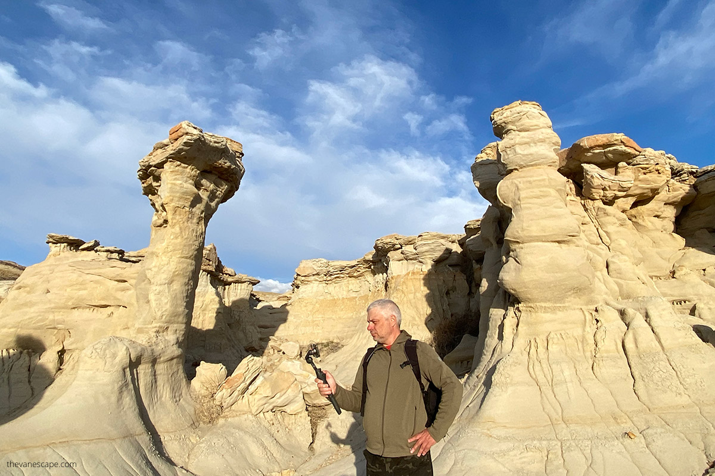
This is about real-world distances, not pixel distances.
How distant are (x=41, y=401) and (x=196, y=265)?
3.22m

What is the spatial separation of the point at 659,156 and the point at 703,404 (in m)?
6.46

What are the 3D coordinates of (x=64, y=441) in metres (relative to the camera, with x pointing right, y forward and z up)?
(-3.50, 5.27, -2.43)

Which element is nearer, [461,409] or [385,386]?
[385,386]

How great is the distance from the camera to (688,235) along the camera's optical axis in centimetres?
1070

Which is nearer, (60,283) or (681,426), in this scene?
(681,426)

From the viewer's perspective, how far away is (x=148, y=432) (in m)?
6.25

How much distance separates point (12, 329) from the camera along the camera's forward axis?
318 inches

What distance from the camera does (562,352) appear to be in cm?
651

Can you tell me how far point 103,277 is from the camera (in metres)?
8.73

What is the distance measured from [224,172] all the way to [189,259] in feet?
6.44

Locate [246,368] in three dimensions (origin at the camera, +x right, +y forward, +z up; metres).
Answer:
(-2.08, 8.28, -2.44)

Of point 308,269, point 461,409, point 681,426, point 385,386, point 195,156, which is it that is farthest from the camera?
point 308,269

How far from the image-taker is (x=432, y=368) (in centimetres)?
264

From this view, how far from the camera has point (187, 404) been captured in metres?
7.52

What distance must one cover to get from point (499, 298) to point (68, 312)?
8.21m

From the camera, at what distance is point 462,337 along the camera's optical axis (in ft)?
37.9

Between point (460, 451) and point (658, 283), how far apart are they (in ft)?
20.0

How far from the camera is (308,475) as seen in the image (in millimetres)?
6832

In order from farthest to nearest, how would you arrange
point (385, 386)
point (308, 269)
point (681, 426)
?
1. point (308, 269)
2. point (681, 426)
3. point (385, 386)

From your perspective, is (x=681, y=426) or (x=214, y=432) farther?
(x=214, y=432)

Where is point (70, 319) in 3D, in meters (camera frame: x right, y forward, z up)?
(-5.51, 8.45, -1.57)

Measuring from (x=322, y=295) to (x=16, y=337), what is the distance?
13117mm
